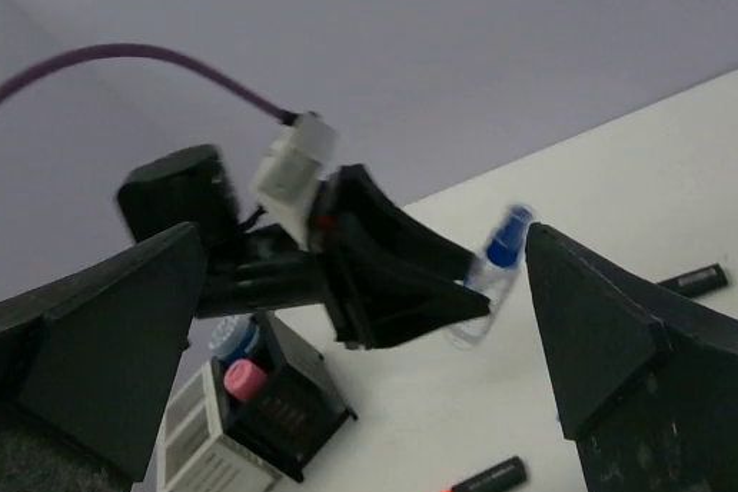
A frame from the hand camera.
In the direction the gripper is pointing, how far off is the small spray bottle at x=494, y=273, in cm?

9.7 centimetres.

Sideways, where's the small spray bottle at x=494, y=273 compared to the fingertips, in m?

0.075 metres right.

